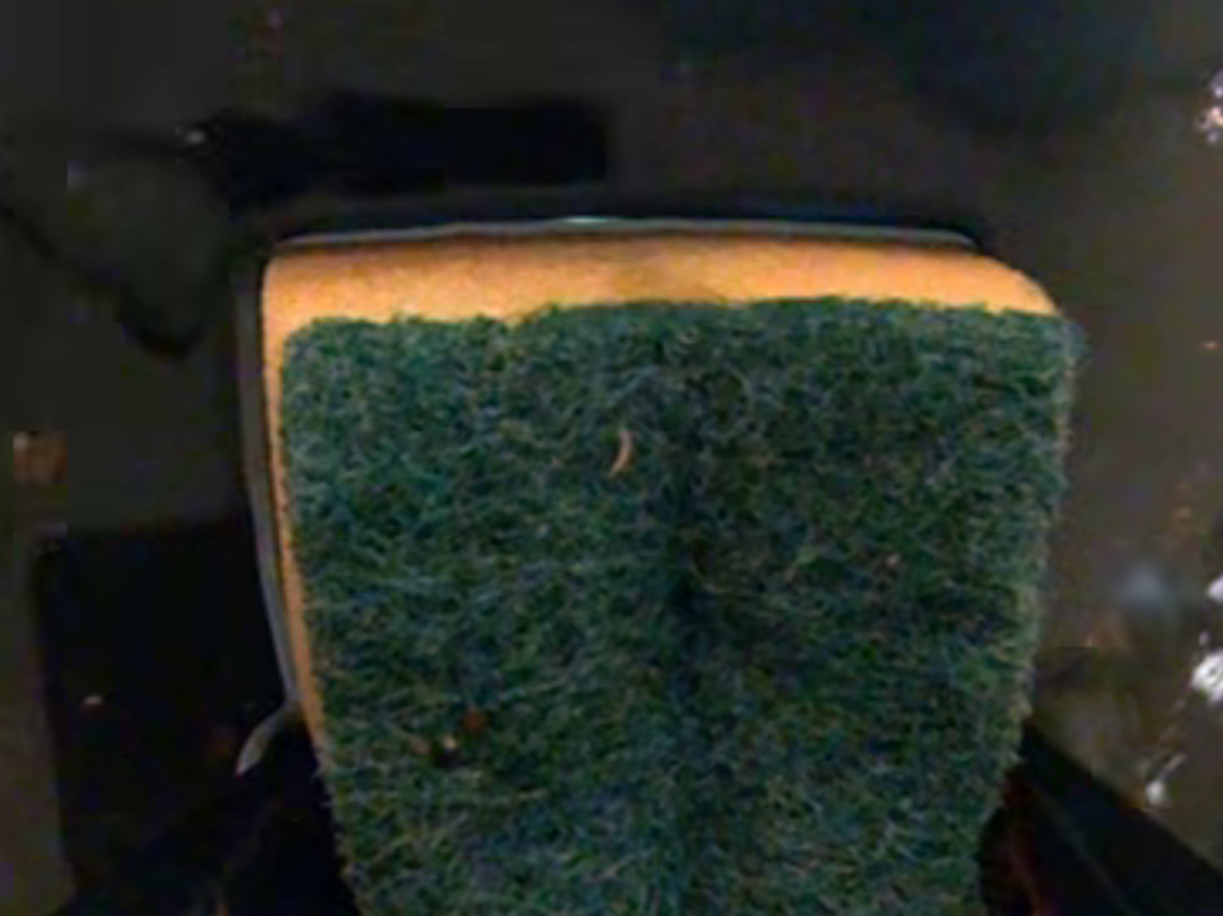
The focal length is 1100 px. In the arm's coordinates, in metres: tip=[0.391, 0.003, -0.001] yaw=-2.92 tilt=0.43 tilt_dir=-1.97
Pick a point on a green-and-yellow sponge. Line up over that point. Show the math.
Green-and-yellow sponge: pixel (678, 594)
Spot straight below the gripper: (659, 779)
Offset right in the picture ≈ -0.003 m
Offset up in the picture ≈ 0.021 m
Picture right, in the arm's axes = (cos(yaw), sin(yaw)) = (cos(-2.92), sin(-2.92)) = (-0.976, -0.220)
Picture up, in the arm's axes = (-sin(yaw), cos(yaw)) = (0.220, -0.976)
Move = offset right × picture right + offset up × picture up = -0.003 × (-0.976, -0.220) + 0.021 × (0.220, -0.976) = (0.008, -0.020) m
New position = tip + move = (0.391, 0.003) + (0.008, -0.020) = (0.399, -0.017) m
Distance to move = √(0.008² + (-0.020)²) = 0.022 m
Already lined up (within 0.02 m)? 0.022 ≥ 0.02, so no
